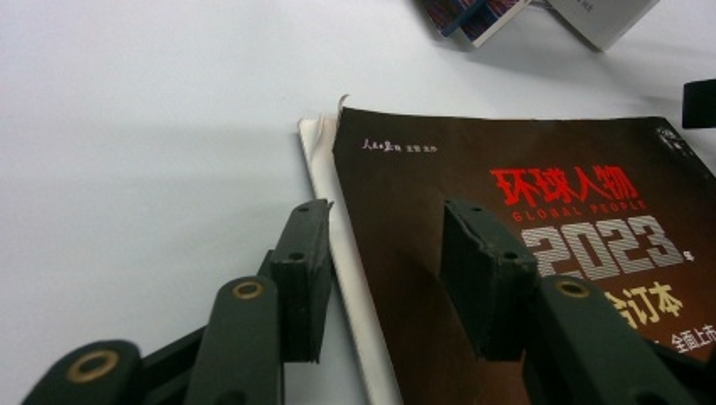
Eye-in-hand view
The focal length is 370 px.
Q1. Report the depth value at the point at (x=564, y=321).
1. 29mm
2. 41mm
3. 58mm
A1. 3

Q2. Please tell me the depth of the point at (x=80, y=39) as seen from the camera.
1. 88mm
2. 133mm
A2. 2

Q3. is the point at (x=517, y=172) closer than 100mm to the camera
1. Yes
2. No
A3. 2

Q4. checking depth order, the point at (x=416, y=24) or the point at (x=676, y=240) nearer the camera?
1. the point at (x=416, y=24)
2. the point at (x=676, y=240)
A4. 2

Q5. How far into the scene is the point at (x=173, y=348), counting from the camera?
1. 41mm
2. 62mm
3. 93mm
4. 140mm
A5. 2

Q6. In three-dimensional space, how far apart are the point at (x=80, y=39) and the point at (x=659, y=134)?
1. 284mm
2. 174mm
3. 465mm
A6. 1

